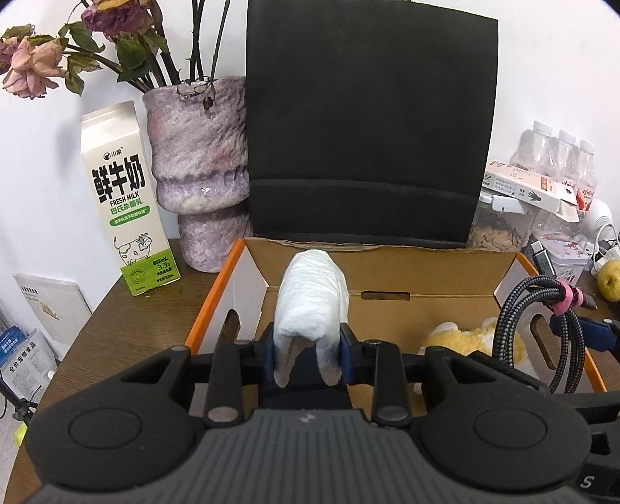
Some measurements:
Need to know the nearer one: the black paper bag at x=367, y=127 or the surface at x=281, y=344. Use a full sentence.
Of the black paper bag at x=367, y=127 and the surface at x=281, y=344, the camera is closer to the surface at x=281, y=344.
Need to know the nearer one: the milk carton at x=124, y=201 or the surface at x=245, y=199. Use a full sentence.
Of the milk carton at x=124, y=201 and the surface at x=245, y=199, the camera is closer to the milk carton at x=124, y=201.
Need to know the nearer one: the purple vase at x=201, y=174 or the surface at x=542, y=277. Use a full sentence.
Of the purple vase at x=201, y=174 and the surface at x=542, y=277, the camera is closer to the surface at x=542, y=277.
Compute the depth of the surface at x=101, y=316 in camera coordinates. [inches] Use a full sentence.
The camera sees the surface at x=101, y=316 at a depth of 11.5 inches.
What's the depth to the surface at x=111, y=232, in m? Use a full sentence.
The depth of the surface at x=111, y=232 is 0.273 metres.
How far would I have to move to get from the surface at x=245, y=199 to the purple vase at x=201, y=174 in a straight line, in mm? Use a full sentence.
A straight line from the surface at x=245, y=199 to the purple vase at x=201, y=174 would be 78 millimetres long.
